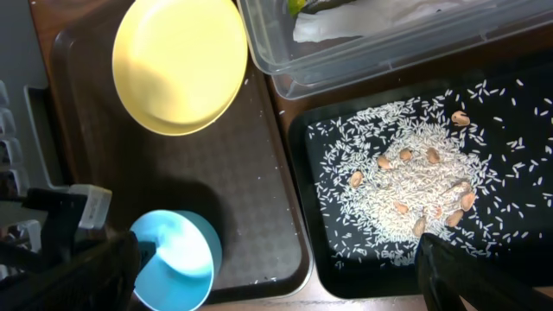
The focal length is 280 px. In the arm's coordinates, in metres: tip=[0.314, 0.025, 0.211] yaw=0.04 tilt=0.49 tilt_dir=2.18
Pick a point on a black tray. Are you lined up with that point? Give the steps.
Black tray: at (364, 280)
Where the gripper would land: (331, 183)
Offset right in the image ≈ 0.036 m
Offset up in the image ≈ -0.101 m
Image right, in the arm's axes = (cos(yaw), sin(yaw)) = (cos(0.04), sin(0.04)) = (0.999, 0.040)
Image up, in the arm's axes = (-sin(yaw), cos(yaw)) = (-0.040, 0.999)
Move = offset right × image right + offset up × image up = 0.036 × (0.999, 0.040) + (-0.101) × (-0.040, 0.999) = (0.040, -0.099) m
New position = tip + move = (0.314, 0.025) + (0.040, -0.099) = (0.354, -0.074) m
Length of the move = √(0.040² + (-0.099)²) = 0.107 m
Lined up (within 0.02 m)? 0.107 ≥ 0.02, so no
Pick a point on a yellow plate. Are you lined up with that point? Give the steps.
Yellow plate: at (179, 60)
Where the gripper would land: (331, 183)
Offset right in the image ≈ -0.187 m
Offset up in the image ≈ 0.147 m
Image right, in the arm's axes = (cos(yaw), sin(yaw)) = (cos(0.04), sin(0.04)) = (0.999, 0.040)
Image up, in the arm's axes = (-sin(yaw), cos(yaw)) = (-0.040, 0.999)
Move = offset right × image right + offset up × image up = -0.187 × (0.999, 0.040) + 0.147 × (-0.040, 0.999) = (-0.193, 0.139) m
New position = tip + move = (0.314, 0.025) + (-0.193, 0.139) = (0.121, 0.164) m
Length of the move = √((-0.193)² + 0.139²) = 0.238 m
Lined up (within 0.02 m)? 0.238 ≥ 0.02, so no
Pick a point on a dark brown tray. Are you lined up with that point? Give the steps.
Dark brown tray: at (213, 172)
Where the gripper would land: (331, 183)
Offset right in the image ≈ -0.141 m
Offset up in the image ≈ 0.008 m
Image right, in the arm's axes = (cos(yaw), sin(yaw)) = (cos(0.04), sin(0.04)) = (0.999, 0.040)
Image up, in the arm's axes = (-sin(yaw), cos(yaw)) = (-0.040, 0.999)
Move = offset right × image right + offset up × image up = -0.141 × (0.999, 0.040) + 0.008 × (-0.040, 0.999) = (-0.141, 0.002) m
New position = tip + move = (0.314, 0.025) + (-0.141, 0.002) = (0.173, 0.027) m
Length of the move = √((-0.141)² + 0.002²) = 0.141 m
Lined up (within 0.02 m)? 0.141 ≥ 0.02, so no
